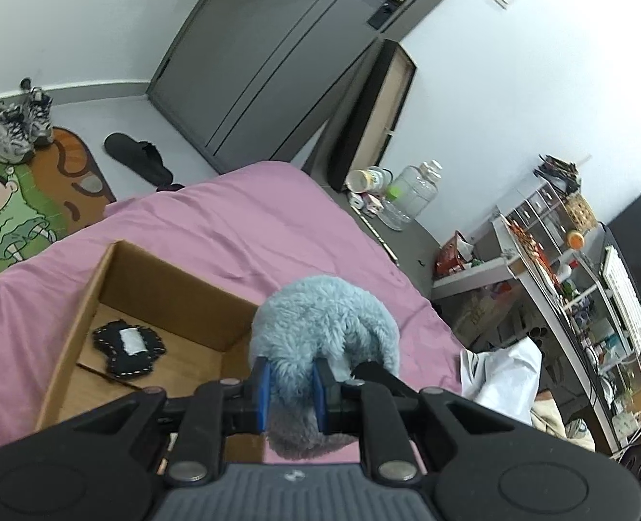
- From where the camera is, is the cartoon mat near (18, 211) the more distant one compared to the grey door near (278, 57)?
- No.
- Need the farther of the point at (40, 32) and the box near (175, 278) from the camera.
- The point at (40, 32).
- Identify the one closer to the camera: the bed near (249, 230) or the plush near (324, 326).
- The plush.
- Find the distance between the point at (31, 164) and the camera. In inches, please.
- Roughly 30.3 inches.
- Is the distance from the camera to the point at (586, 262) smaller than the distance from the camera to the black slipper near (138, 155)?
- Yes.
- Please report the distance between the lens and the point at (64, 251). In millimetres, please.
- Roughly 297 millimetres.
